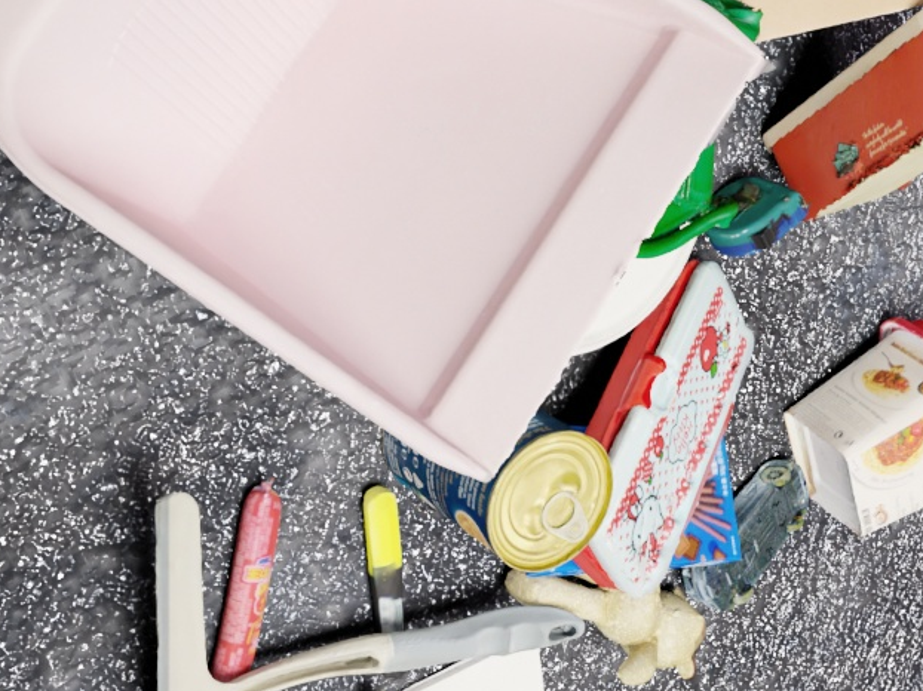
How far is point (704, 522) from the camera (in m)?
0.81
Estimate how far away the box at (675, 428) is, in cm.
78.6
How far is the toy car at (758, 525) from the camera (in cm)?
92.3
